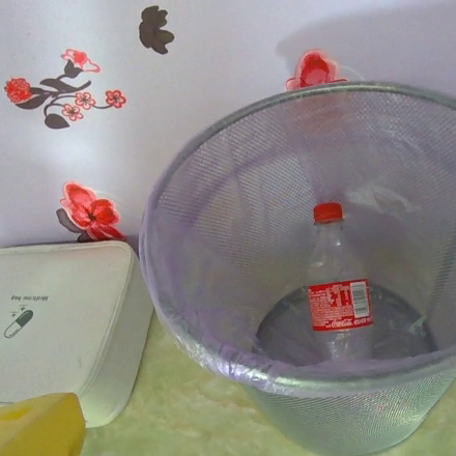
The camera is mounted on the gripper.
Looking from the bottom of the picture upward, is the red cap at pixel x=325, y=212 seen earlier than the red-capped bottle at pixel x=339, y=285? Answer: no
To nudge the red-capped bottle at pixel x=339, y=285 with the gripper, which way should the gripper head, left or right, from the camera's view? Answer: right
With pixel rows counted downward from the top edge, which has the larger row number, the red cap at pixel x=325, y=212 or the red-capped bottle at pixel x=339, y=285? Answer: the red-capped bottle
